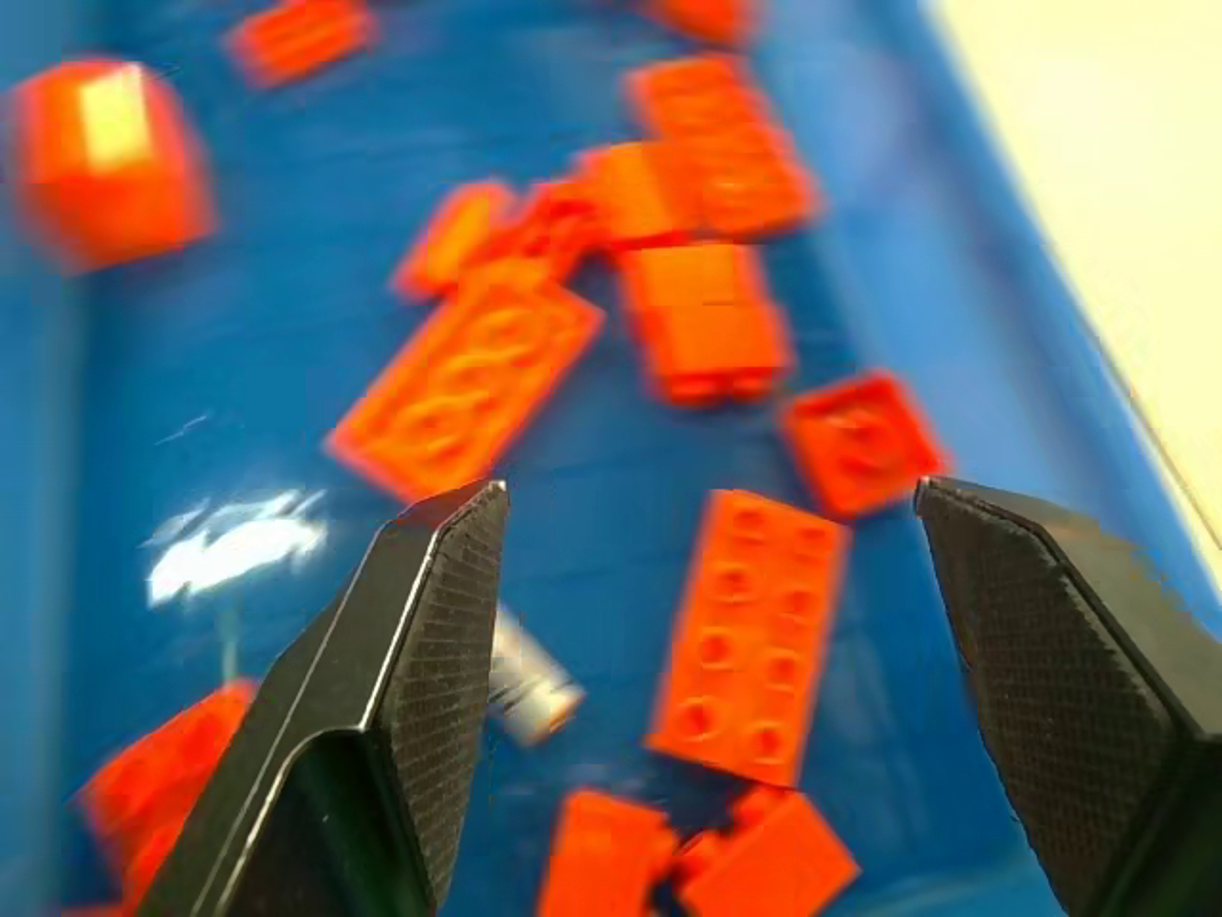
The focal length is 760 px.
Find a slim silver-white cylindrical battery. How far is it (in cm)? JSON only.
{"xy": [537, 696], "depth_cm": 14.6}
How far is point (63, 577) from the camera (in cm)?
15.4
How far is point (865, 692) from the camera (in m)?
0.16
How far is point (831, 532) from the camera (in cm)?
16.4
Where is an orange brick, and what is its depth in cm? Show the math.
Pixel: (753, 629)
Endpoints: (720, 769), (784, 505)
Size in the image = sqrt((784 - 720)**2 + (769 - 505)**2) = 272 px
Real size ~ 5.6 cm
Depth = focal length * real size / size in the image = 760 * 5.6 / 272 = 15.6 cm
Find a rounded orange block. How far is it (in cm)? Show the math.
Pixel: (111, 182)
Endpoints: (85, 60), (130, 261)
Size in the image = sqrt((130 - 85)**2 + (261 - 60)**2) = 206 px
Real size ~ 4.8 cm
Depth = focal length * real size / size in the image = 760 * 4.8 / 206 = 17.7 cm
